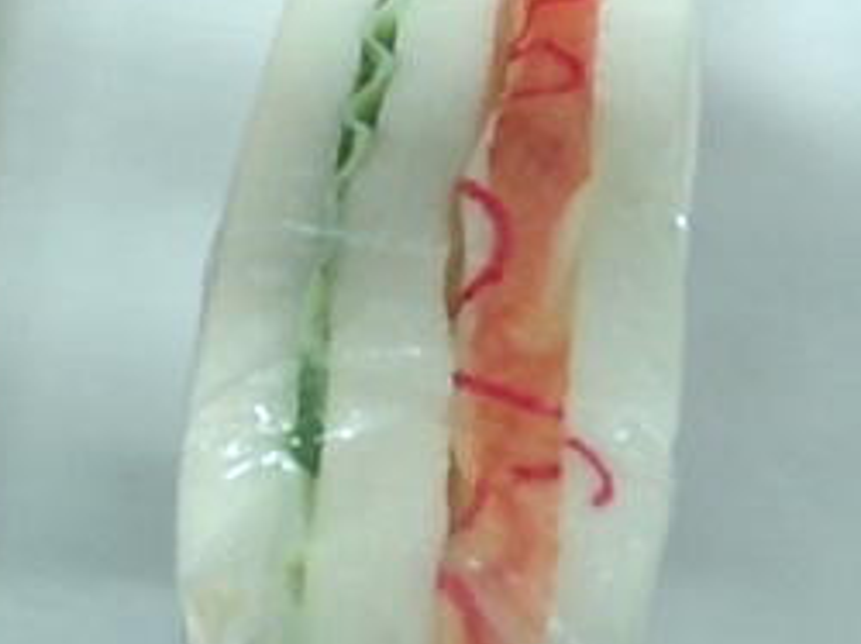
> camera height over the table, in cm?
26.0
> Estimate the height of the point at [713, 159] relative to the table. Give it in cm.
0.0
